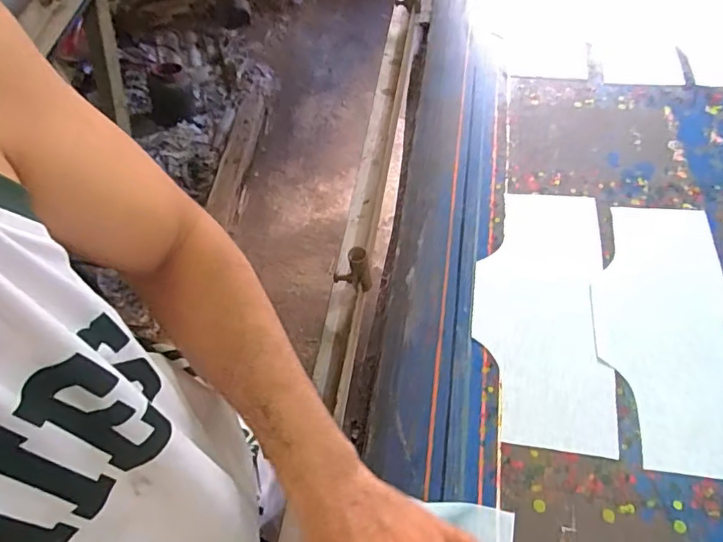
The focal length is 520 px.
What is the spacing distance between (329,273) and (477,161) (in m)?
1.042

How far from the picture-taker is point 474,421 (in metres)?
0.480

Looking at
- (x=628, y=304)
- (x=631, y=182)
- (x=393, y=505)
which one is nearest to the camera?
(x=393, y=505)

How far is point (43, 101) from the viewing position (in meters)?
0.250

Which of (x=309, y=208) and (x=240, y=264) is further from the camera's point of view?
(x=309, y=208)

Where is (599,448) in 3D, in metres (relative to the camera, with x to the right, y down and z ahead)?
(0.212, 0.158, 0.455)

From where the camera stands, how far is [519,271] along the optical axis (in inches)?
21.82

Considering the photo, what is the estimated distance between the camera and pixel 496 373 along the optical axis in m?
0.499

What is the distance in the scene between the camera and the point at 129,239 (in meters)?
0.329

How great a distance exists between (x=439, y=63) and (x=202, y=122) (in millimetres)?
1440

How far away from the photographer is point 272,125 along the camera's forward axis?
200.9cm

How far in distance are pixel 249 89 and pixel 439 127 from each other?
156.7 centimetres

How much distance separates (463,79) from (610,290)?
35.4 cm

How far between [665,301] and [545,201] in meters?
0.167

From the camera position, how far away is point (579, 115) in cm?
67.1

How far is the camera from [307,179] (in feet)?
6.081

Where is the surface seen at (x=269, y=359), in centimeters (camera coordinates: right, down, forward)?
(-6.9, 6.6, 38.9)

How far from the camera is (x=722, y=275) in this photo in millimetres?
536

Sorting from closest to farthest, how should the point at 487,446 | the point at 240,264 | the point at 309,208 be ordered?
1. the point at 240,264
2. the point at 487,446
3. the point at 309,208

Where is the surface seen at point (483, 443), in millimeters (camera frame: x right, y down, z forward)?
(111, 157, 468)

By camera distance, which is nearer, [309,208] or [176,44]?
[309,208]

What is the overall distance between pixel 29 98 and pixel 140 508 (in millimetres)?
213
